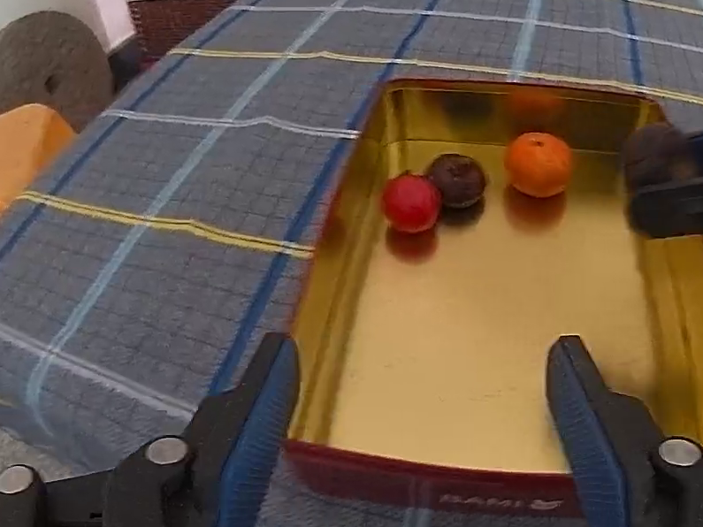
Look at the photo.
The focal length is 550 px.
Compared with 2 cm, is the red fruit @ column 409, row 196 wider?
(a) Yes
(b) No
(a) Yes
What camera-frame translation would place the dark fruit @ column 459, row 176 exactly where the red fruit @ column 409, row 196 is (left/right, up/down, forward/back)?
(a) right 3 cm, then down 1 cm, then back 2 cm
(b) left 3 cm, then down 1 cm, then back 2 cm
(b) left 3 cm, then down 1 cm, then back 2 cm
